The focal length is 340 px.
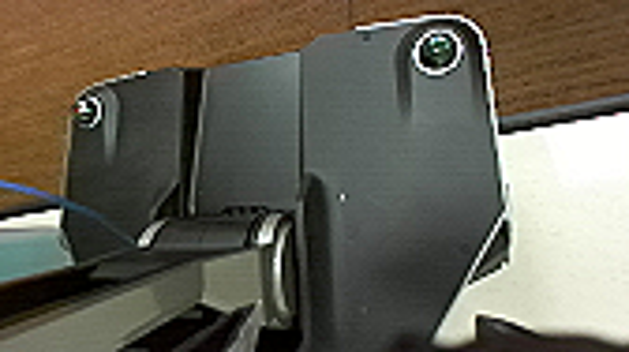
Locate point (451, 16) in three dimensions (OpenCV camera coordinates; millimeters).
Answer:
(160, -187, 396)

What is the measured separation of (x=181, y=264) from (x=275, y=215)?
0.407ft

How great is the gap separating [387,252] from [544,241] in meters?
0.342

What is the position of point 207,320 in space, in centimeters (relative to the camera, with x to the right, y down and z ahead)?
(-8.4, 11.4, 26.6)

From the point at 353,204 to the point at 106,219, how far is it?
0.377 m

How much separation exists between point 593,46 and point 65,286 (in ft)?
2.512

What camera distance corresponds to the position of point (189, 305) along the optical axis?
23.6 centimetres

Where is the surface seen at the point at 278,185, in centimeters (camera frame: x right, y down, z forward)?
(-4.8, 1.3, 46.6)

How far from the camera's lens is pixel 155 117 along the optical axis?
514 mm

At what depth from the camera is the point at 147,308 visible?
206 millimetres

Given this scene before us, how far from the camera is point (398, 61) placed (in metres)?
0.417

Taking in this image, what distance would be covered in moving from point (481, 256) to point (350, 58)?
28.3 centimetres

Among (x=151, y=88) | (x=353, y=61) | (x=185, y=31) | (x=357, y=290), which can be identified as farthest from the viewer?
(x=185, y=31)

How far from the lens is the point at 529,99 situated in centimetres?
57.8

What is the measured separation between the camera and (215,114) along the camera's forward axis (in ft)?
1.724

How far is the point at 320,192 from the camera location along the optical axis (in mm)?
418

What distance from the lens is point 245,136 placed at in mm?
501

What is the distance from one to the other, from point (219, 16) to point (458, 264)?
2.419ft

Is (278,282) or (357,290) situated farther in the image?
(357,290)

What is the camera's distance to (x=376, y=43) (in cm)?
43.0

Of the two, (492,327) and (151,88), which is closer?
(492,327)

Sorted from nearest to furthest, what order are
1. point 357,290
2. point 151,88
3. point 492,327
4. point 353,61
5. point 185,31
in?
1. point 492,327
2. point 357,290
3. point 353,61
4. point 151,88
5. point 185,31

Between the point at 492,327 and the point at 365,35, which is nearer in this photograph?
the point at 492,327
